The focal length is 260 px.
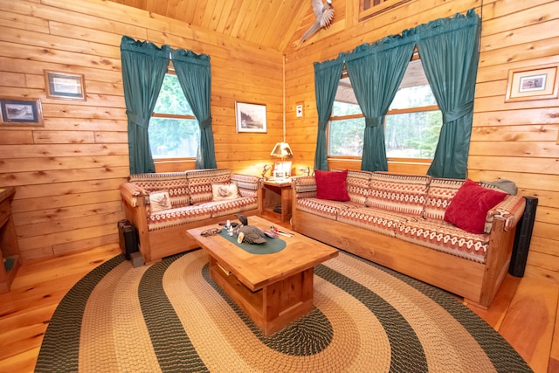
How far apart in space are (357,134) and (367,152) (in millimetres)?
409

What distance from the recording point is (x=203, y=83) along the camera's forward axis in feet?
11.7

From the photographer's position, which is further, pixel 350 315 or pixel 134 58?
pixel 134 58

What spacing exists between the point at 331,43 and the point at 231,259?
337cm

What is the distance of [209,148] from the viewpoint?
12.1 feet

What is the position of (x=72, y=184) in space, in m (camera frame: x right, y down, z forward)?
(-2.24, -0.02, 2.84)

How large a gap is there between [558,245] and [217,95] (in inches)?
159

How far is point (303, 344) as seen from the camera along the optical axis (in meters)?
1.55

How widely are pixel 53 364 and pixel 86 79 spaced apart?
267 cm

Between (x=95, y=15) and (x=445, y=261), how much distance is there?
13.5 feet

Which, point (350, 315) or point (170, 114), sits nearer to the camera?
point (350, 315)

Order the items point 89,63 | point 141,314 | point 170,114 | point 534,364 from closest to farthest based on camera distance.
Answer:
1. point 534,364
2. point 141,314
3. point 89,63
4. point 170,114

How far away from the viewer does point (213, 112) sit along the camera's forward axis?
3.80 metres

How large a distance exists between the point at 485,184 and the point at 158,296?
2.92 meters

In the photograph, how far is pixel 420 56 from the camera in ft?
9.24

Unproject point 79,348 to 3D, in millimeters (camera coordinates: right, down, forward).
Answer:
(-1161, 940, 1532)

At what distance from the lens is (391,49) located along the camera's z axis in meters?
3.05

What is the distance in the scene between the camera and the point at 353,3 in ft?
11.2

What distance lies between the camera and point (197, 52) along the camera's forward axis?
11.7ft

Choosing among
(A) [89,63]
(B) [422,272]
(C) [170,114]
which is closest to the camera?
(B) [422,272]

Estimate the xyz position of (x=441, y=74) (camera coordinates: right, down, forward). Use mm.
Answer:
(1641, -1132, 2668)

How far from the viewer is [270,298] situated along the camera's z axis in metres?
1.59
